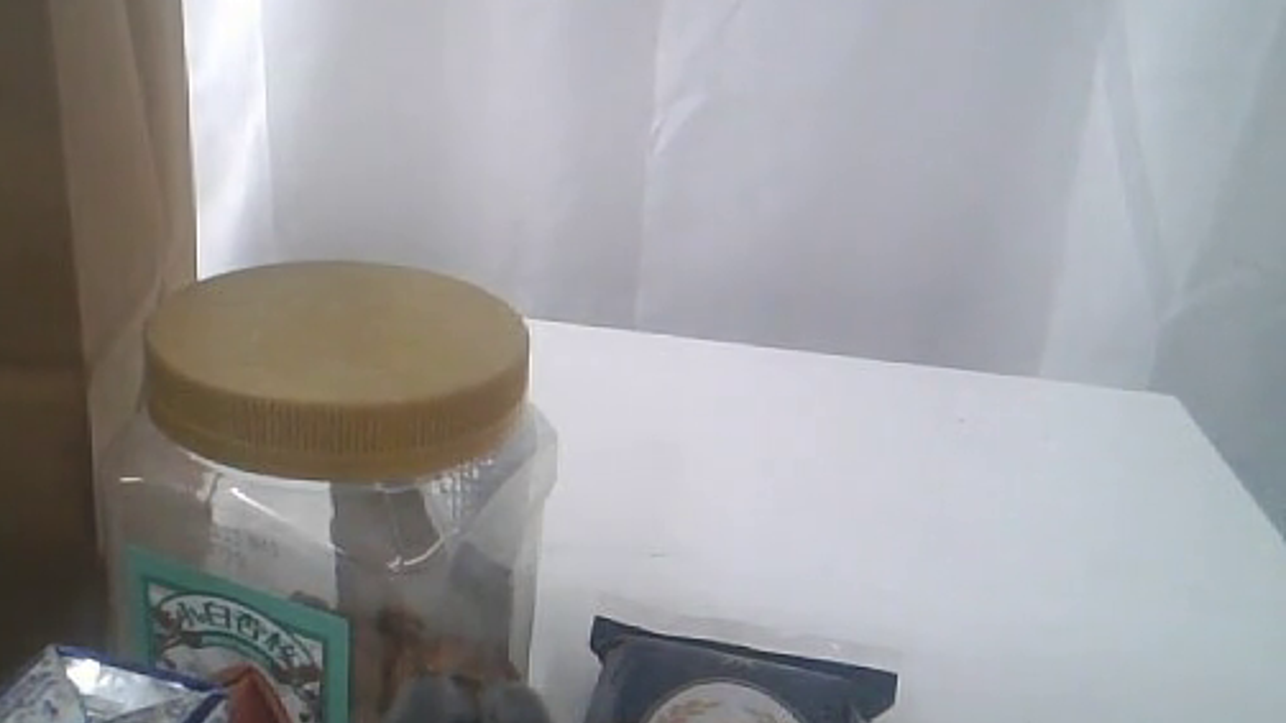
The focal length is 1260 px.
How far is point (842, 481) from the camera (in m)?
0.595
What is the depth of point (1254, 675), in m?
0.473
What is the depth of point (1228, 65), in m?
0.667
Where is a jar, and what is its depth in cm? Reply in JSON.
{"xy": [328, 479], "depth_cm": 27.5}
